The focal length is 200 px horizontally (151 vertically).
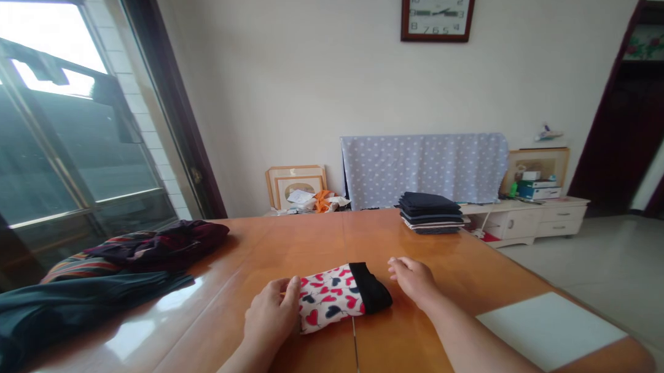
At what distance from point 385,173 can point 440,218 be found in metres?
0.888

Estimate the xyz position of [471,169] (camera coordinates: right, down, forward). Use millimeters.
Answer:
(1142, -183, 1476)

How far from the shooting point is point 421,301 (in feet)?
1.003

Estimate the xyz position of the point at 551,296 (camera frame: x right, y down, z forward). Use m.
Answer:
(0.446, 0.297, 0.336)

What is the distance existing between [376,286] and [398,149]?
1.313 m

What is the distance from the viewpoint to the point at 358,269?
1.419 ft

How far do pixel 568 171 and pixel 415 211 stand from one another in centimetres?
252.1

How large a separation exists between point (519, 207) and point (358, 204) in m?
1.412

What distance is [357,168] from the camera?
1.451m

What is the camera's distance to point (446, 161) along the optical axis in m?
1.459

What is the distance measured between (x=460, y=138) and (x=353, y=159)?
849 millimetres

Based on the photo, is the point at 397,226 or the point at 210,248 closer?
the point at 210,248

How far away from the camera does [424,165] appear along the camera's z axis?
1.470m

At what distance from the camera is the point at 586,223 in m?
1.589

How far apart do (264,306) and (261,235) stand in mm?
476

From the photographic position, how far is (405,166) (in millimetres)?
1470

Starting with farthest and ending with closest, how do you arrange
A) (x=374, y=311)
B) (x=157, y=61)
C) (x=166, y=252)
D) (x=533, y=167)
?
(x=533, y=167) > (x=157, y=61) > (x=166, y=252) > (x=374, y=311)

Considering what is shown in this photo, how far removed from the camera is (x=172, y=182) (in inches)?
62.42

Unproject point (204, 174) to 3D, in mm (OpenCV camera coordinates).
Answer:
(-880, -112, 1517)

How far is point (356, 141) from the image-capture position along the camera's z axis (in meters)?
1.383

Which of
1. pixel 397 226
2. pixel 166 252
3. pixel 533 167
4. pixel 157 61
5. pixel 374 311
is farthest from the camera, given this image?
pixel 533 167

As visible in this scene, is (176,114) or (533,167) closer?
(176,114)

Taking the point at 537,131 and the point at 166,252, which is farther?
the point at 537,131
